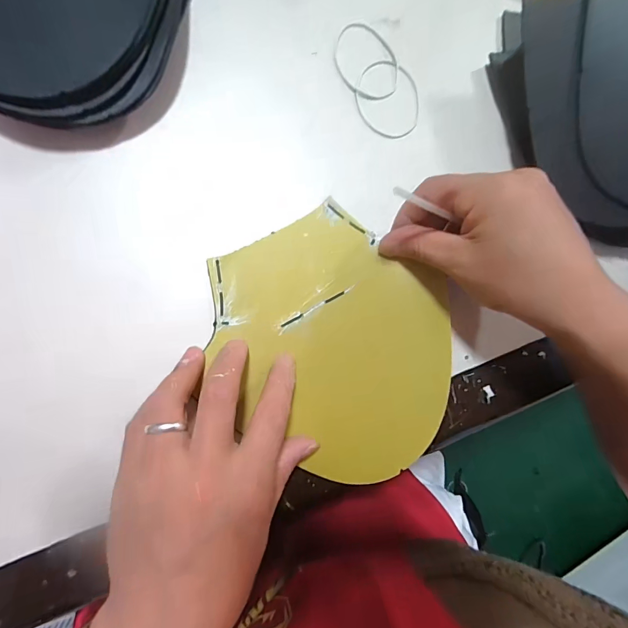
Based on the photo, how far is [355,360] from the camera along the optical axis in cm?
27.8

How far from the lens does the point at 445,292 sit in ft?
0.85

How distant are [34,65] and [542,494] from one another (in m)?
1.28

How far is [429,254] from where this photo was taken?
234mm

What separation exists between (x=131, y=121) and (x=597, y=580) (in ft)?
3.54

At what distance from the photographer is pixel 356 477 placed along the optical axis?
0.26 m

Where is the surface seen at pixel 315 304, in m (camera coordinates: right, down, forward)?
(0.001, -0.007, 0.256)

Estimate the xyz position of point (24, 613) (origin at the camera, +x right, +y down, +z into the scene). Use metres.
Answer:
(-0.167, 0.172, 0.220)

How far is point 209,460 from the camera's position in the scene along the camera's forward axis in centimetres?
18.5

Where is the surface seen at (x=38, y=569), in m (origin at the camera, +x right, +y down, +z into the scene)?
(-0.161, 0.149, 0.224)

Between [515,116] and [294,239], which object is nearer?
[294,239]

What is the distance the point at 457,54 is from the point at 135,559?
382 mm

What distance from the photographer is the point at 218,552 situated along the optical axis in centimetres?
17.8

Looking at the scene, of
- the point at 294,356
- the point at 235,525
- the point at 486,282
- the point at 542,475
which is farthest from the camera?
the point at 542,475

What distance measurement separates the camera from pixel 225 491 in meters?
0.18

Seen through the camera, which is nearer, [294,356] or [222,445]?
[222,445]

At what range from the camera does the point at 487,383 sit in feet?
0.91

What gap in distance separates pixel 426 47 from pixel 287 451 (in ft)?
1.00

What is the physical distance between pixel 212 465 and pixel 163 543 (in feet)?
0.13

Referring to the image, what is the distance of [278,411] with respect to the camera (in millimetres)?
213

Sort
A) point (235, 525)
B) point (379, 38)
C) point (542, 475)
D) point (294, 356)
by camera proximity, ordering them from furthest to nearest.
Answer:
point (542, 475)
point (379, 38)
point (294, 356)
point (235, 525)

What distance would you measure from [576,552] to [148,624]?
3.898ft
